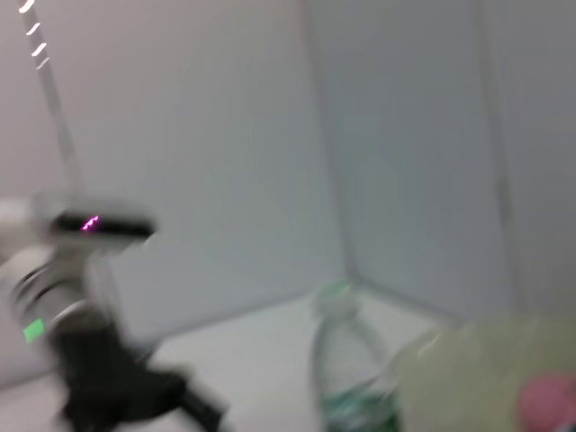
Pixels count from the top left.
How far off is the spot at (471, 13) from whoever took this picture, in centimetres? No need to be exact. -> 56 cm
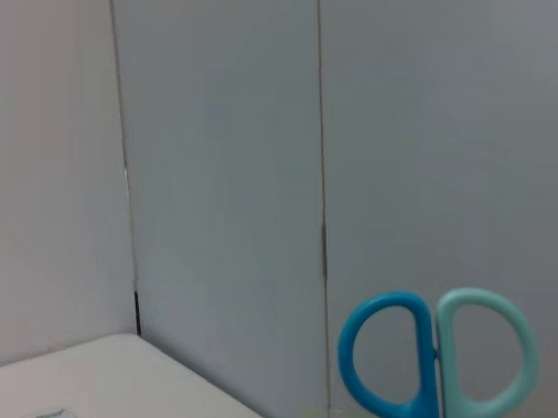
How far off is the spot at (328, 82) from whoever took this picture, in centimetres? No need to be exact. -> 51 cm
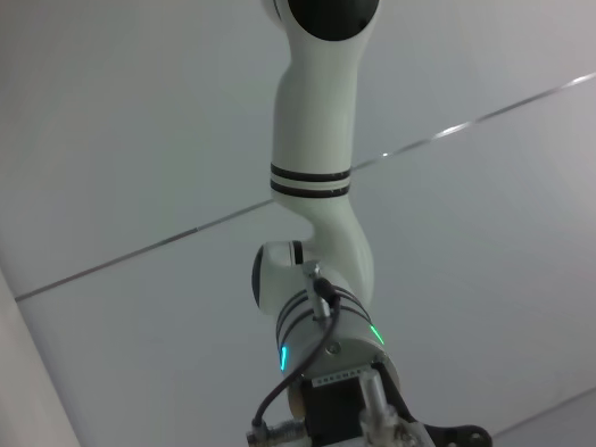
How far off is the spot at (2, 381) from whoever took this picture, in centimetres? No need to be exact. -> 61 cm
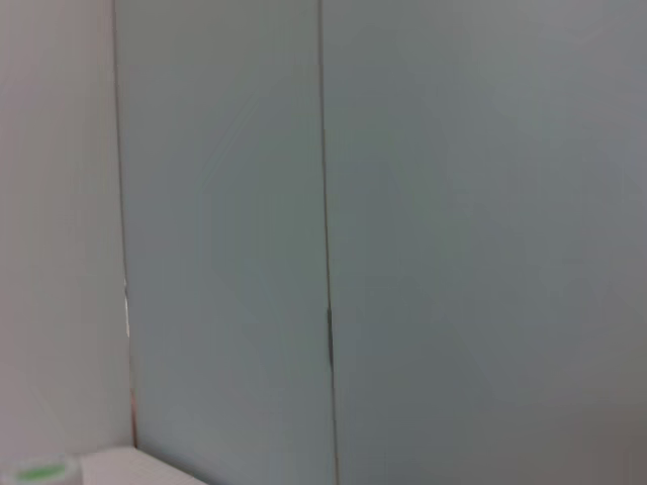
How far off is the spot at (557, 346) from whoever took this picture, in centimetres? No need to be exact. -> 36 cm
